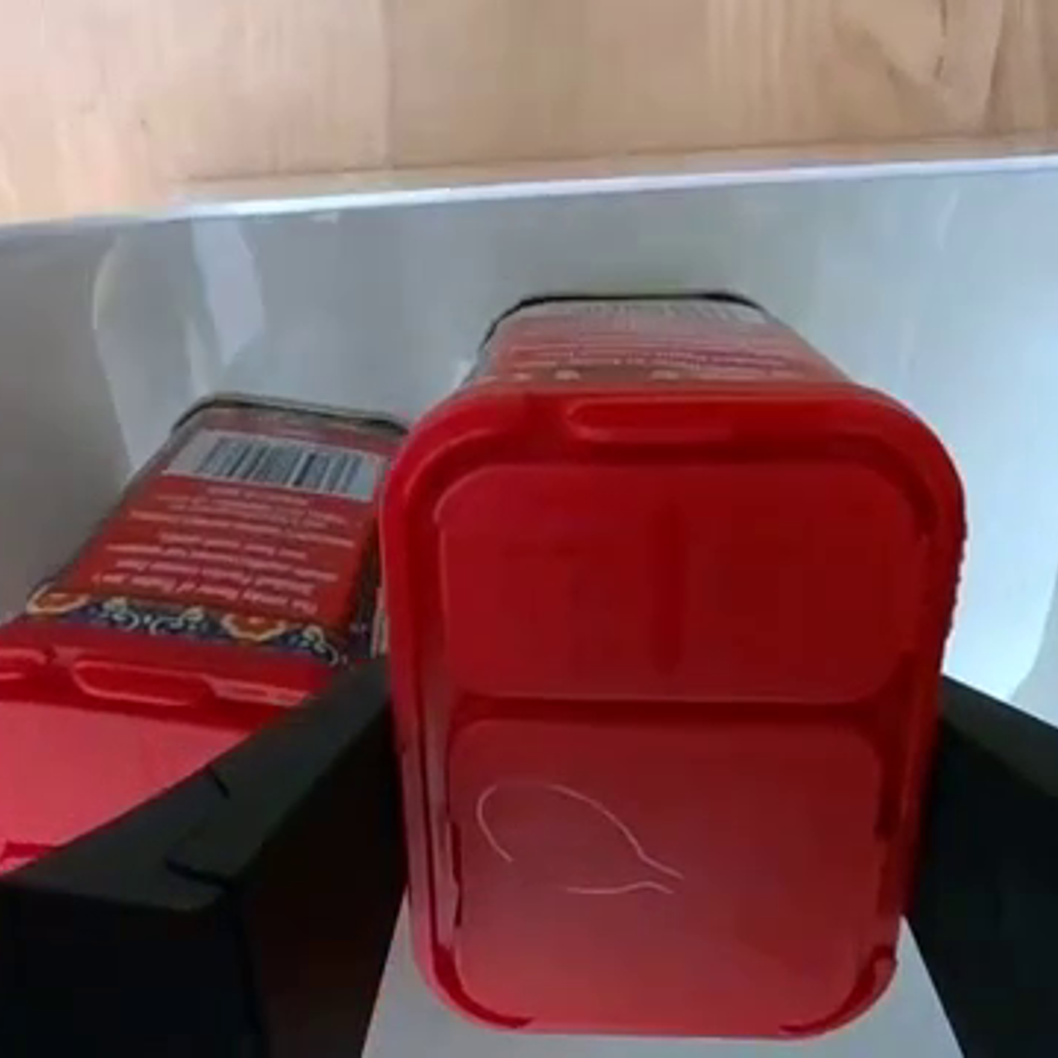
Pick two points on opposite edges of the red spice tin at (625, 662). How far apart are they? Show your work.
Real size ≈ 4.5 cm
Edge pixels: (387, 656), (940, 672)
Apparent size = √((940 − 387)² + (672 − 656)²) = 553 px
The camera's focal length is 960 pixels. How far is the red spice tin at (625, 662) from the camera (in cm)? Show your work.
Distance = focal length × real size / apparent size = 960 × 4.5 / 553 = 7.8 cm
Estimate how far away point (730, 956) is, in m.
0.09
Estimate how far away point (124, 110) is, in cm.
14.9
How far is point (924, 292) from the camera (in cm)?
16.8
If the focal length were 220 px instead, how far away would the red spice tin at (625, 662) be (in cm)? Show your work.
Distance = focal length × real size / apparent size = 220 × 4.5 / 553 = 1.8 cm
